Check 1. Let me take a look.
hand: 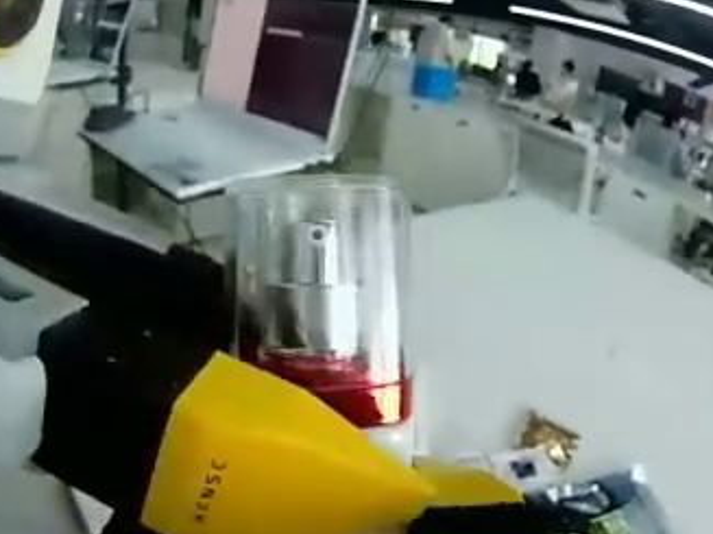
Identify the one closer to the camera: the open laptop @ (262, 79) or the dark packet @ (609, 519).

dark packet

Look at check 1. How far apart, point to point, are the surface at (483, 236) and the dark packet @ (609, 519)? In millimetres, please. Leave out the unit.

614

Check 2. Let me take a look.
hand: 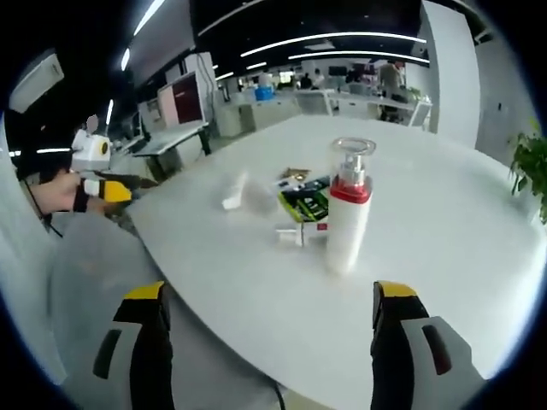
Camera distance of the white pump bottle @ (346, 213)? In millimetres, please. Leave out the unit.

159

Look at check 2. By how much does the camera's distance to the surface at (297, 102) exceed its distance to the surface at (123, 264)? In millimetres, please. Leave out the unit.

1662

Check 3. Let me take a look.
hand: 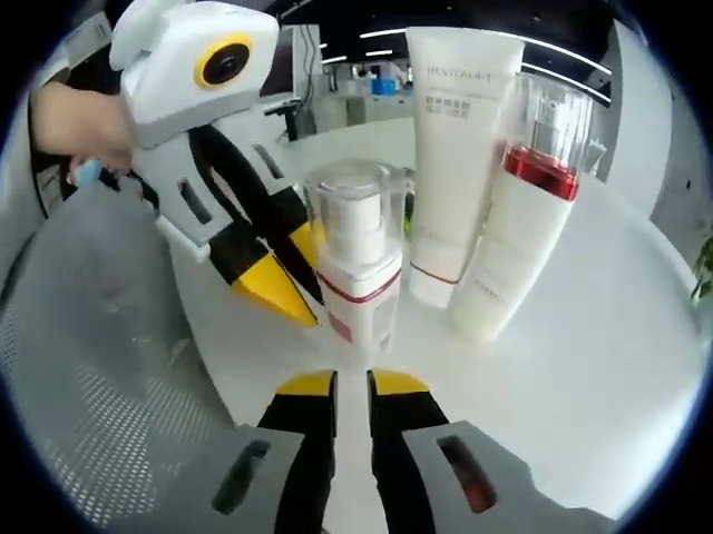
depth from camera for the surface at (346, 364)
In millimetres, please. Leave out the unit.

148

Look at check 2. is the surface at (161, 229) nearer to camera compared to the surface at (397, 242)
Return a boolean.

false

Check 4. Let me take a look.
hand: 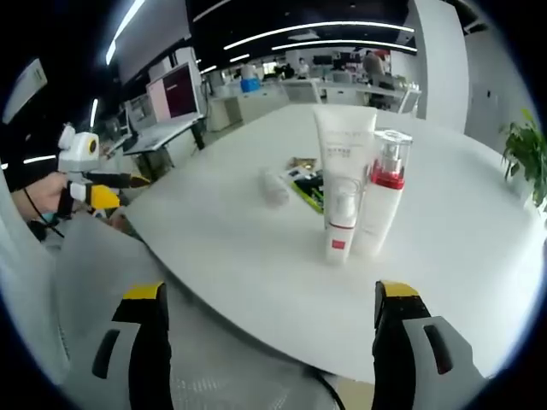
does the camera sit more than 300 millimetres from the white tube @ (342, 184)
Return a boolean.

false

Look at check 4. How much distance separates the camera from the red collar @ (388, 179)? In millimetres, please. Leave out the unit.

143

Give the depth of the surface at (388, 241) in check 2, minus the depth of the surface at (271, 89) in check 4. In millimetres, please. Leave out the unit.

-2230

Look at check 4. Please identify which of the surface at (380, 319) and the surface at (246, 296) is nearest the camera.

surface at (380, 319)

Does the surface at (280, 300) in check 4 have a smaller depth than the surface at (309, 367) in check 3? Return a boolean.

false

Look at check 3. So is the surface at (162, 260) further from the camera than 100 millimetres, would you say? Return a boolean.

true

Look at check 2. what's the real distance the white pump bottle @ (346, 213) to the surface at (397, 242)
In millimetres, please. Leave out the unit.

159

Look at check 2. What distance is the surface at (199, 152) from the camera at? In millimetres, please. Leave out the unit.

2075

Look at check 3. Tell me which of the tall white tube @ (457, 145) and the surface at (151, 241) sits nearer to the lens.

tall white tube @ (457, 145)

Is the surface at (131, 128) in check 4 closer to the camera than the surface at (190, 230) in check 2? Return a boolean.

false

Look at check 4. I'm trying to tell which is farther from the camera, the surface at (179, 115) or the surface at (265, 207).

surface at (179, 115)

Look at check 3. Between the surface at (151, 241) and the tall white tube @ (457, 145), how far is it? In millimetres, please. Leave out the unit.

399

